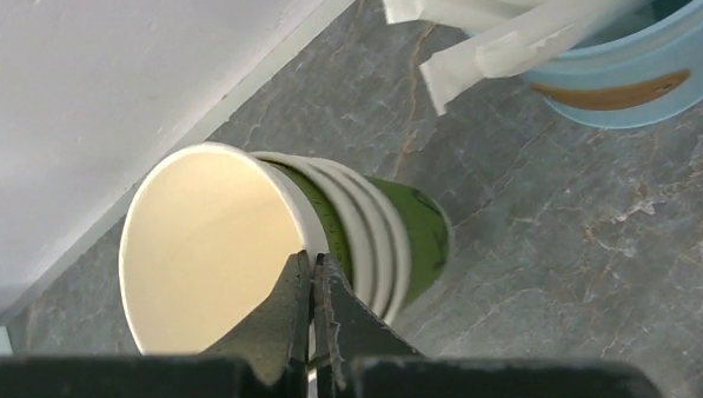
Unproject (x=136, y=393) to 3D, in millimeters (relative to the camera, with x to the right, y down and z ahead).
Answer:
(-14, 12, 31)

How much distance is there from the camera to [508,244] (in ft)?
1.058

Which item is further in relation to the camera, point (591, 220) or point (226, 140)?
point (226, 140)

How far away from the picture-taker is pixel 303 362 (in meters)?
0.072

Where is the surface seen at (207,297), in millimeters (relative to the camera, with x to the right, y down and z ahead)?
(-56, 38, 194)

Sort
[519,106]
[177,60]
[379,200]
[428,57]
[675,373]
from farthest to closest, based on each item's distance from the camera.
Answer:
[177,60], [428,57], [519,106], [675,373], [379,200]

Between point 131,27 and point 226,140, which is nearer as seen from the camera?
point 131,27

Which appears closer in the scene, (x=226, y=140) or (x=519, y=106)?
(x=519, y=106)

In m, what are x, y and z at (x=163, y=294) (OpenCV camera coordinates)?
(-0.071, 0.036, 0.186)

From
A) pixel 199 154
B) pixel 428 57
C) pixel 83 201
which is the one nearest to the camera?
pixel 199 154

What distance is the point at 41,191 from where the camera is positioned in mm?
485

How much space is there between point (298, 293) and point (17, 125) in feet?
1.284

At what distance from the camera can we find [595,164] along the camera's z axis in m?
0.299

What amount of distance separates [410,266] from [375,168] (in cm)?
15.3

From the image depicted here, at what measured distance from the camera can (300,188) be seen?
170 mm

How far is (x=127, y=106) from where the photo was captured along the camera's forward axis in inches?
16.95

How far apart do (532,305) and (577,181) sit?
78 millimetres

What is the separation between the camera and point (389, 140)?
36.9cm

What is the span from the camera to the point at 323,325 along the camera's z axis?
0.302 feet

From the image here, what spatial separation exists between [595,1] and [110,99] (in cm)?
36.8

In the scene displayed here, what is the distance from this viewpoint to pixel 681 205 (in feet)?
0.909

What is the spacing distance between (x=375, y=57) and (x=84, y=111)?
9.62 inches

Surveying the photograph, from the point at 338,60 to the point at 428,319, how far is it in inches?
8.03
